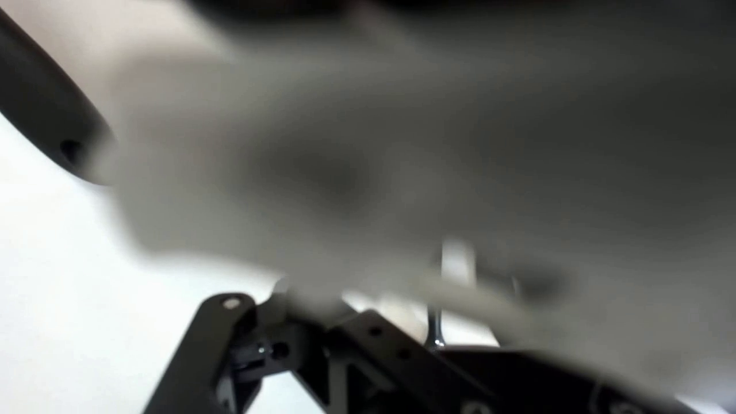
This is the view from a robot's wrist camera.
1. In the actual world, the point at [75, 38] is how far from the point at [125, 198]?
6.8 cm
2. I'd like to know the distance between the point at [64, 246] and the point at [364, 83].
15.5 cm
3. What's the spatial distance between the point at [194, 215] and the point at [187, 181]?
1.5 cm
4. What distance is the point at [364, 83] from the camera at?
17.2 cm
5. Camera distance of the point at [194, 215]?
18.7 cm
